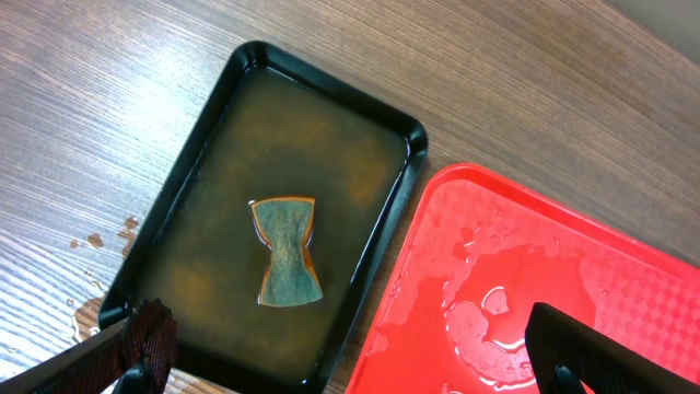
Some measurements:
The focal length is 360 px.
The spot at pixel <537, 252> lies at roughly 37.1 cm from the camera.
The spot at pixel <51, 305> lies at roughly 29.7 cm from the camera.
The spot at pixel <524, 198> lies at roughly 36.3 cm from the camera.
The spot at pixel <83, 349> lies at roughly 6.8 cm from the camera.
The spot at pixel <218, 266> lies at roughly 31.8 cm from the camera.
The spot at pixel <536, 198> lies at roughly 36.0 cm from the camera.
